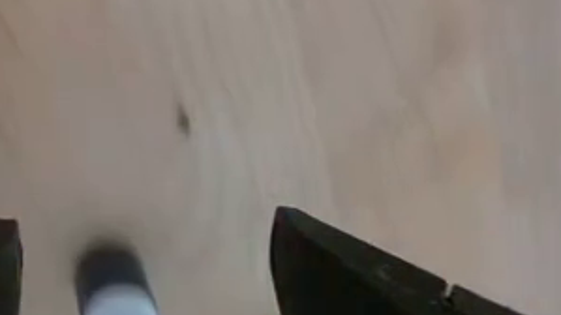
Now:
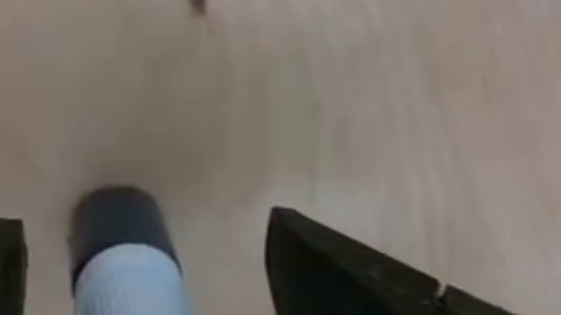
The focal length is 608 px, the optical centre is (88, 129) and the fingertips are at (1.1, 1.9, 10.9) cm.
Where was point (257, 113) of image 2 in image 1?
[216, 202]
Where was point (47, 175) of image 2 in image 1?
[62, 230]
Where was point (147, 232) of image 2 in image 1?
[132, 277]
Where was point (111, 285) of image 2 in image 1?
out of view
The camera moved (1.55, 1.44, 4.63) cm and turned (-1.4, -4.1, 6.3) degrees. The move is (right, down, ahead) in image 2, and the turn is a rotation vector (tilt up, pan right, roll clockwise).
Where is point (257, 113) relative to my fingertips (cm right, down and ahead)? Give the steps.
Match in image 1: (216, 202)
Lens distortion: small
With the camera's turn undone = (216, 202) rotated by (1.4, 4.1, -6.3) degrees = (268, 171)
Shift in y = 171 - 113 = 58 px
Pixels from centre = 171 - 129 = 42 px
Depth = (focal length · move down - pixels from centre · move ahead) / shift = (608 · 1.44 - 42 · 4.63) / 58 = (875.52 - 194.46) / 58 = 681.06 / 58 = 11.7 cm
Right of the camera = (x - centre x) · depth / focal length = (257 - 88) · 11.7 / 608 = 3.3 cm
Down from the camera = (y - centre y) · depth / focal length = (113 - 129) · 11.7 / 608 = -0.3 cm
Offset = (right, down, depth) - fingertips = (3.3, -0.3, 11.7) - (1.1, 1.9, 10.9) = (2.2, -2.2, 0.8) cm
Would closing now pinch that exact spot? no
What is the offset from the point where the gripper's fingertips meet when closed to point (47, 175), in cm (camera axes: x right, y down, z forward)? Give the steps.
Match in image 1: (62, 230)
Lens distortion: small
With the camera's turn undone = (62, 230) rotated by (1.4, 4.1, -6.3) degrees = (116, 215)
Shift in x = 116 - 47 = 69 px
Pixels from centre = 116 - 88 = 28 px
Depth = (focal length · move right - pixels from centre · move ahead) / shift = (608 · 1.55 - 28 · 4.63) / 69 = (942.4 - 129.64) / 69 = 812.76 / 69 = 11.8 cm
Right of the camera = (x - centre x) · depth / focal length = (47 - 88) · 11.8 / 608 = -0.8 cm
Down from the camera = (y - centre y) · depth / focal length = (175 - 129) · 11.8 / 608 = 0.9 cm
Offset = (right, down, depth) - fingertips = (-0.8, 0.9, 11.8) - (1.1, 1.9, 10.9) = (-1.9, -1.0, 0.9) cm
Would closing now pinch that exact spot? maybe
